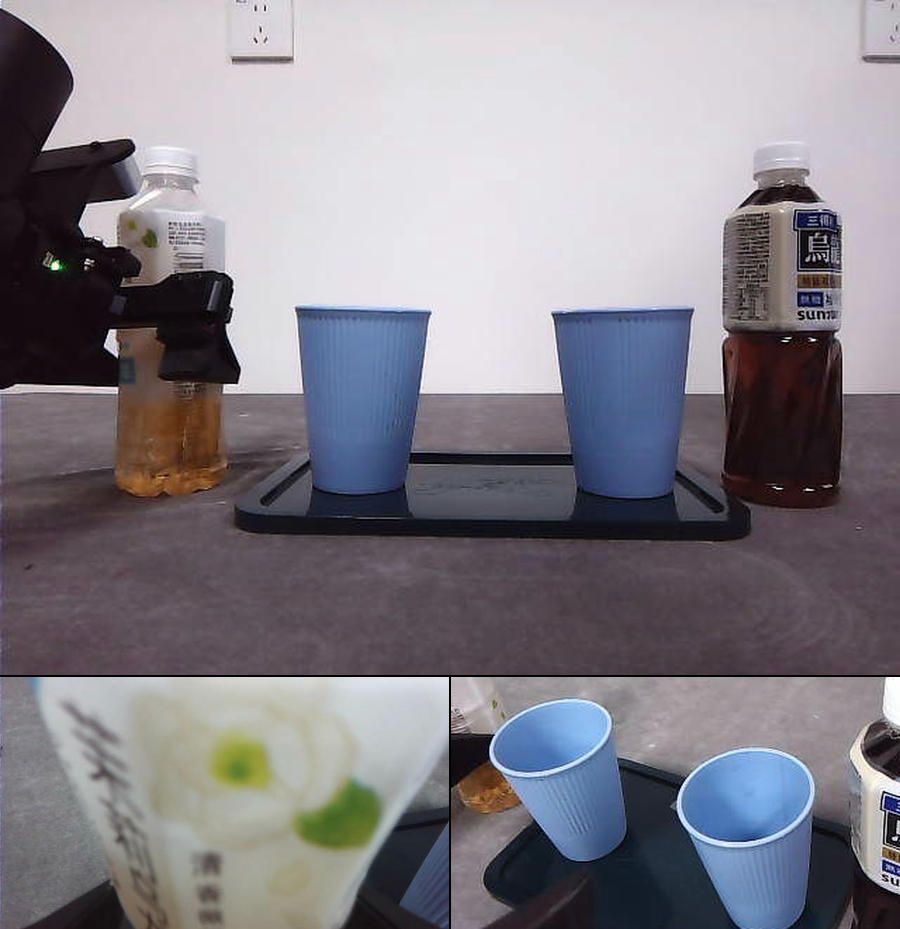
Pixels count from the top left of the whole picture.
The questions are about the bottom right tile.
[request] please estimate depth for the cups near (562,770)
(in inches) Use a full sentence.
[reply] Seen from the camera, the cups near (562,770) lies at a depth of 14.9 inches.
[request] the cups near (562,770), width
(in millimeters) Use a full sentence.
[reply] The breadth of the cups near (562,770) is about 77 millimeters.
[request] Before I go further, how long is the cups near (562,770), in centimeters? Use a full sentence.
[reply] At full length, the cups near (562,770) measures close to 12.4 centimeters.
